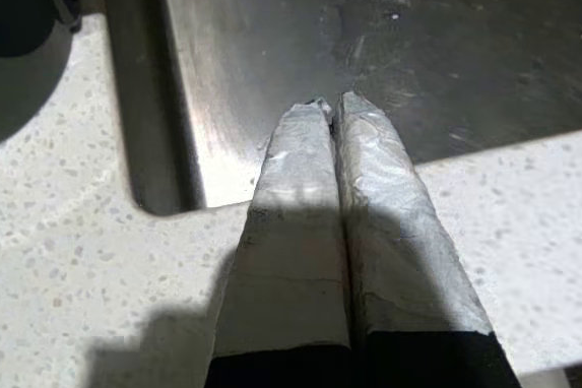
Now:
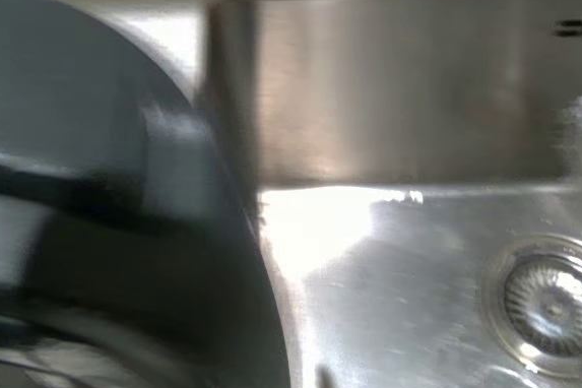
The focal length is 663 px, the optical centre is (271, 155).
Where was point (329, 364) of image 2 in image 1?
[225, 6]
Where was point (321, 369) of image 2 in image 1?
[218, 10]
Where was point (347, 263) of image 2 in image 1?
out of view
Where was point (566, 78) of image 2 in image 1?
out of view
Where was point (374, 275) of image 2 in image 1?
out of view
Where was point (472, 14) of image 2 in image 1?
out of view
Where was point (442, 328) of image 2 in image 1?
out of view
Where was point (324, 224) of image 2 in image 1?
out of view
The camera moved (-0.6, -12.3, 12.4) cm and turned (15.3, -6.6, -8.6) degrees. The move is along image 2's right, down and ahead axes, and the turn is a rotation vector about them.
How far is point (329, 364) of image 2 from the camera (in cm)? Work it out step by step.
Match in image 1: (225, 6)
Lens distortion: small
Without the rotation = (225, 6) rotated by (-15.3, 6.6, 8.6) degrees = (311, 186)
Shift in y = 186 - 364 = -178 px
Pixels from centre = 186 - 155 = 31 px
Depth = (focal length * move down - pixels from centre * move ahead) / shift = (663 * (-12.3) - 31 * 12.4) / (-178) = (-8154.9 - 384.4) / (-178) = -8539.3 / (-178) = 48.0 cm
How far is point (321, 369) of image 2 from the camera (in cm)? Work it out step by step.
Match in image 1: (218, 10)
Lens distortion: small
Without the rotation = (218, 10) rotated by (-15.3, 6.6, 8.6) degrees = (304, 189)
Shift in y = 189 - 369 = -180 px
Pixels from centre = 189 - 155 = 34 px
Depth = (focal length * move down - pixels from centre * move ahead) / shift = (663 * (-12.3) - 34 * 12.4) / (-180) = (-8154.9 - 421.6) / (-180) = -8576.5 / (-180) = 47.6 cm
